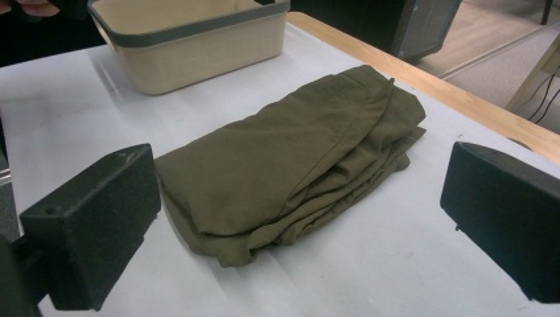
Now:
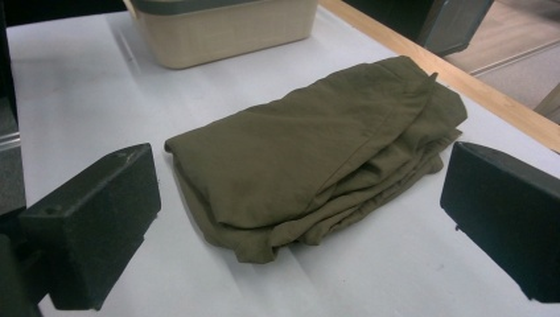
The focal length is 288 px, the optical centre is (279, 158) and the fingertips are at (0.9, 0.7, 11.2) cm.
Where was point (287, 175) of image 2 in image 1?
[262, 183]
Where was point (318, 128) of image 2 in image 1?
[290, 138]
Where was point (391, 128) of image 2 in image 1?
[356, 132]
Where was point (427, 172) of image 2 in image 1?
[394, 169]
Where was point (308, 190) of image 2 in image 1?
[280, 196]
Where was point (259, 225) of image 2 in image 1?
[238, 231]
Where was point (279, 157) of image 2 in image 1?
[254, 168]
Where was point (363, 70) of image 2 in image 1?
[329, 81]
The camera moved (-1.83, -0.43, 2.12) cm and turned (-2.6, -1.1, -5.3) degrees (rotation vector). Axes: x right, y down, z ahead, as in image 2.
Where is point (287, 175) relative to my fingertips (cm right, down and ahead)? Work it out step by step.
Match in image 1: (262, 183)
Lens distortion: small
With the camera's turn undone = (262, 183) rotated by (2.6, 1.1, 5.3) degrees = (266, 168)
Parallax in x = 266 − 287 = -21 px
Pixels from centre = 266 − 279 = -13 px
Depth = (focal length × move right − pixels from centre × move ahead) ÷ parallax = (288 × (-1.83) − (-13) × 2.12) ÷ (-21) = (-527.04 − (-27.56)) ÷ (-21) = -499.48 ÷ (-21) = 23.8 cm
Right of the camera = (x − centre x) × depth ÷ focal length = (287 − 279) × 23.8 ÷ 288 = 0.7 cm
Down from the camera = (y − centre y) × depth ÷ focal length = (175 − 158) × 23.8 ÷ 288 = 1.4 cm
Offset = (right, down, depth) − fingertips = (0.7, 1.4, 23.8) − (0.9, 0.7, 11.2) = (-0.2, 0.7, 12.6) cm
Would closing now pinch that exact spot? no
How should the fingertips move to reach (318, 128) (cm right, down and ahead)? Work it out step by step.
Match in image 1: (290, 138)
Lens distortion: small
With the camera's turn undone = (290, 138) rotated by (2.6, 1.1, 5.3) degrees = (298, 126)
Parallax in x = 298 − 318 = -20 px
Pixels from centre = 298 − 279 = 19 px
Depth = (focal length × move right − pixels from centre × move ahead) ÷ parallax = (288 × (-1.83) − 19 × 2.12) ÷ (-20) = (-527.04 − 40.28) ÷ (-20) = -567.32 ÷ (-20) = 28.4 cm
Right of the camera = (x − centre x) × depth ÷ focal length = (318 − 279) × 28.4 ÷ 288 = 3.8 cm
Down from the camera = (y − centre y) × depth ÷ focal length = (128 − 158) × 28.4 ÷ 288 = -3.0 cm
Offset = (right, down, depth) − fingertips = (3.8, -3.0, 28.4) − (0.9, 0.7, 11.2) = (2.9, -3.7, 17.2) cm
Would closing now pinch that exact spot? no
